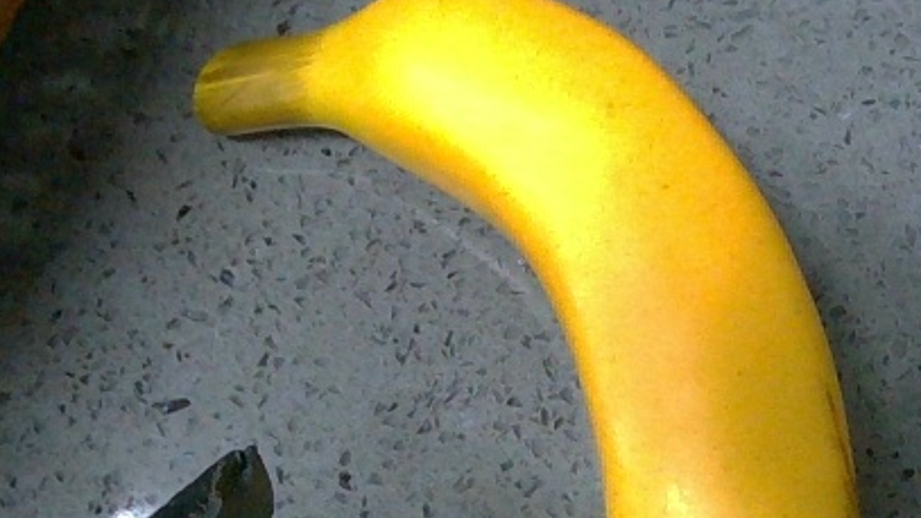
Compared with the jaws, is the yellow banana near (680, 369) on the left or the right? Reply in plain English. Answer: That's right.
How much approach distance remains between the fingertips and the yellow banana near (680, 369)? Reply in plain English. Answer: The yellow banana near (680, 369): 21 mm.
